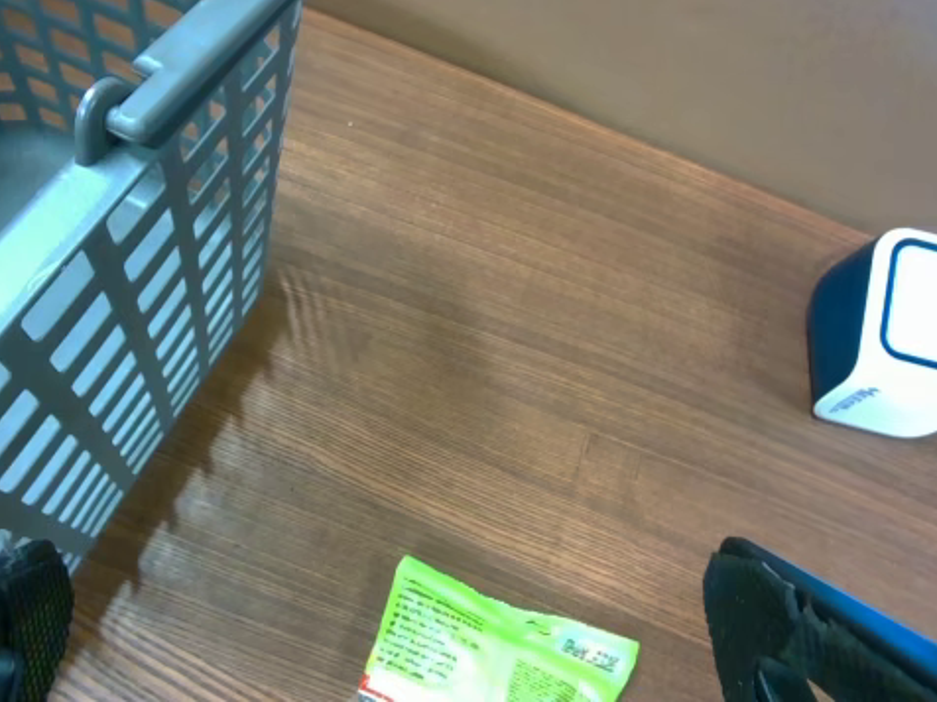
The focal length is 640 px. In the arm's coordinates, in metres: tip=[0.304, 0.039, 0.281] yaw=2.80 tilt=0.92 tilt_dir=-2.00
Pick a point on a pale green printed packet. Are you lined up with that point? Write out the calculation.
Pale green printed packet: at (465, 649)
Where the gripper would land if lowered straight down: (321, 640)
Offset right in the picture ≈ 0.077 m
Offset up in the picture ≈ -0.004 m
Picture right, in the arm's axes = (cos(yaw), sin(yaw)) = (cos(2.80), sin(2.80)) = (-0.942, 0.335)
Picture up, in the arm's axes = (-sin(yaw), cos(yaw)) = (-0.335, -0.942)
Move = offset right × picture right + offset up × picture up = 0.077 × (-0.942, 0.335) + (-0.004) × (-0.335, -0.942) = (-0.071, 0.030) m
Goal = tip + move = (0.304, 0.039) + (-0.071, 0.030) = (0.233, 0.069) m
Length of the move = √((-0.071)² + 0.030²) = 0.077 m
Lined up (within 0.02 m)? 0.077 ≥ 0.02, so no
